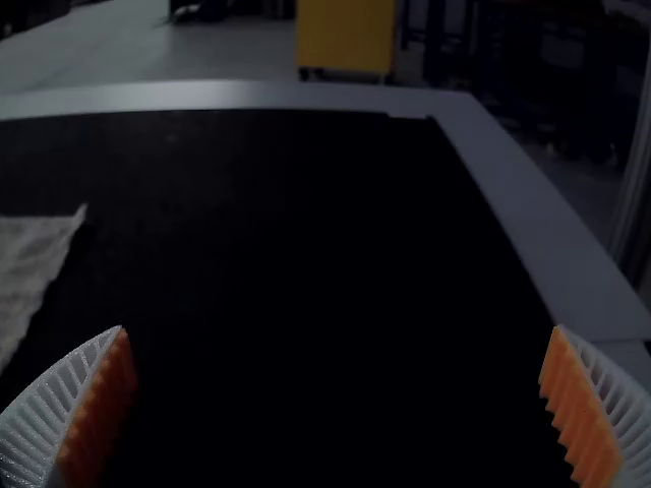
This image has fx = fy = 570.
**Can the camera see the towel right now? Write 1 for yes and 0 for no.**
1

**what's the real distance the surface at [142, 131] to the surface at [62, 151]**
Estimated: 0.138 m.

